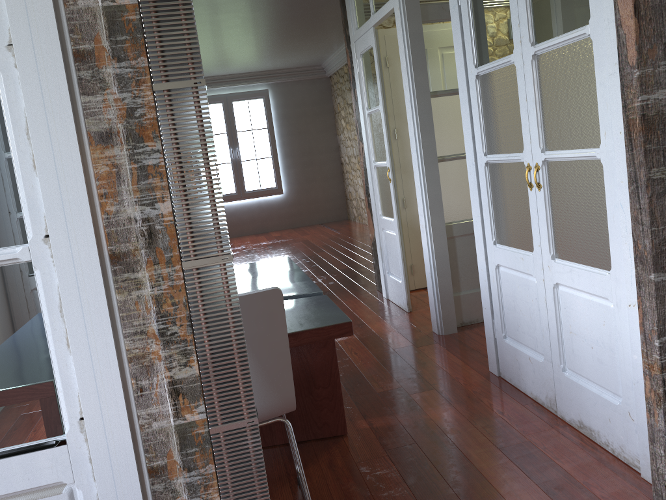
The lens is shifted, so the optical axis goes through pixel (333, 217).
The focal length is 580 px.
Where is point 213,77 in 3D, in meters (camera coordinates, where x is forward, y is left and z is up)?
(10.52, 2.18, 2.55)

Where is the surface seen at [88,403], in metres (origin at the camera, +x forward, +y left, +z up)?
(1.31, 0.56, -0.42)

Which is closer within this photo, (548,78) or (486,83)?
(548,78)

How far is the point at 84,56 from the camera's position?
4.08 feet

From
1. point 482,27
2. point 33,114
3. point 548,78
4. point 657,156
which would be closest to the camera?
point 33,114

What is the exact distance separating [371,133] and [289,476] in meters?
2.98

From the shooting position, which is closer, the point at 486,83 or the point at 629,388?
the point at 629,388

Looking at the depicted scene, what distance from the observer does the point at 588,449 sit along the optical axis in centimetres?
229

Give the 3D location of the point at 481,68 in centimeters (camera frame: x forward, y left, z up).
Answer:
(277, -72, 72)

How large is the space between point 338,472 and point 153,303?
4.67 ft

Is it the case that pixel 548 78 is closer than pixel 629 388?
No

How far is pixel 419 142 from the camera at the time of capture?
147 inches

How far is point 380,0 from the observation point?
4049mm

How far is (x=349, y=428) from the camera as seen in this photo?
108 inches

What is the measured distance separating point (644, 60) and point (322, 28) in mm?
6791

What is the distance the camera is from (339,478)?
2.33 m

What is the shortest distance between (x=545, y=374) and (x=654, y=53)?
64.5 inches

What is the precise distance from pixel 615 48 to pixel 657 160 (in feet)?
1.87

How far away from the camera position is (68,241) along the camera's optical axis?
1.28m

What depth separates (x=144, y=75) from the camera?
127 cm

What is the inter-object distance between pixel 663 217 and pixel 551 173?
2.95ft

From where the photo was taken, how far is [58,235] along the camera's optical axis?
127 cm

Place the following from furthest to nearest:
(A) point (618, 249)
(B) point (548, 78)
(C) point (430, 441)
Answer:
(C) point (430, 441)
(B) point (548, 78)
(A) point (618, 249)
